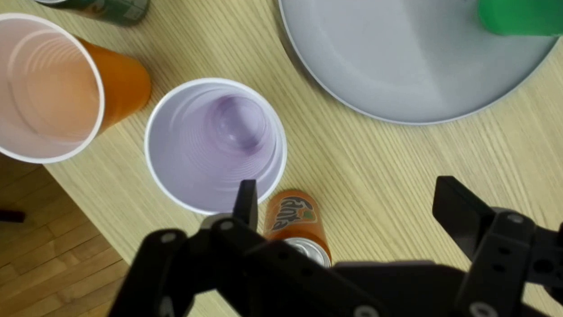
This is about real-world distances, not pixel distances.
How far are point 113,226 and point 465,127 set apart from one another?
380mm

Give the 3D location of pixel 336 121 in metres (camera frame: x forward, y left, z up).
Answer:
(0.328, -0.055, 0.037)

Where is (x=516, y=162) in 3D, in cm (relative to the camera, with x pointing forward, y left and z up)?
(33.5, -23.8, -0.4)

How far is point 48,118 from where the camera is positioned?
0.845 ft

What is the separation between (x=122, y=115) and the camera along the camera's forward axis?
0.267 m

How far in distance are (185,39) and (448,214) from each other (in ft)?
0.885

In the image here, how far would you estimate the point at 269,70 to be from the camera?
1.039 ft

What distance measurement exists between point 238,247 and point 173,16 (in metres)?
0.273

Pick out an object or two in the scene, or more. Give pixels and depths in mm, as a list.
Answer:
- round grey plate [375, 57]: 311 mm

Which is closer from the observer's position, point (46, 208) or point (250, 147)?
point (250, 147)

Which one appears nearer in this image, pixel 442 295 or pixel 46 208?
pixel 442 295

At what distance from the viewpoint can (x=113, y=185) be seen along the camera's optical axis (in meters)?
0.348

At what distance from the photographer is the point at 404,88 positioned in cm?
31.7

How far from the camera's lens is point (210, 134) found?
0.318 meters

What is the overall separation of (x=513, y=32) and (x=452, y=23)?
0.050 m

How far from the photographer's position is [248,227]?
116 millimetres

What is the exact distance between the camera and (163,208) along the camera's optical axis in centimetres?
35.3

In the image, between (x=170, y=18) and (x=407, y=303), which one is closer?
(x=407, y=303)
